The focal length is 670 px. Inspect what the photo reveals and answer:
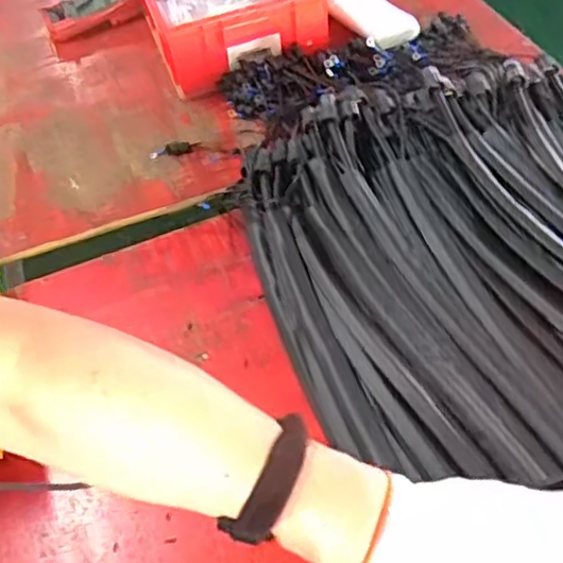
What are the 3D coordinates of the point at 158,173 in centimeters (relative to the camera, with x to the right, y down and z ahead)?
(-19.5, -17.1, 105.6)

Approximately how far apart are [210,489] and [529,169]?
677 millimetres

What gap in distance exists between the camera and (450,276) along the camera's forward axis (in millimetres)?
825

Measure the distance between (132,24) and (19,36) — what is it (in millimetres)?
217

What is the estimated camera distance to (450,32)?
1.20 meters

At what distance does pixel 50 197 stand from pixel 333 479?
747 millimetres

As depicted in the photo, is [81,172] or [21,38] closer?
[81,172]

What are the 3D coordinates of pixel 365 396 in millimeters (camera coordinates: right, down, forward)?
(93, 126, 761)

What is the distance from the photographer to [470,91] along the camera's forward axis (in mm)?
985

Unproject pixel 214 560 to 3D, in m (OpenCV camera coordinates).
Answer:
(-0.066, 0.271, 0.689)

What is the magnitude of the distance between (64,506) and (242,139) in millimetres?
609

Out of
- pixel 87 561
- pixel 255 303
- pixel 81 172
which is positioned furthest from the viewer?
pixel 81 172

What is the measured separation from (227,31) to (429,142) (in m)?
0.40

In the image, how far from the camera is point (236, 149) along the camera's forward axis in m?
1.04

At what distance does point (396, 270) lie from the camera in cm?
82.2

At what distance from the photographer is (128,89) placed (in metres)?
1.22

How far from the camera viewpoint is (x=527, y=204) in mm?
865

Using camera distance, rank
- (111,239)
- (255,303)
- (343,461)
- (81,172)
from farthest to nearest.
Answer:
(81,172) → (111,239) → (255,303) → (343,461)

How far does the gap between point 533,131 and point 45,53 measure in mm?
890

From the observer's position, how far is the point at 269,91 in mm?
1132

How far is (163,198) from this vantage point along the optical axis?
99.6cm

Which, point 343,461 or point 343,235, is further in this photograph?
point 343,235

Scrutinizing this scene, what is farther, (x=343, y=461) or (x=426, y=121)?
(x=426, y=121)
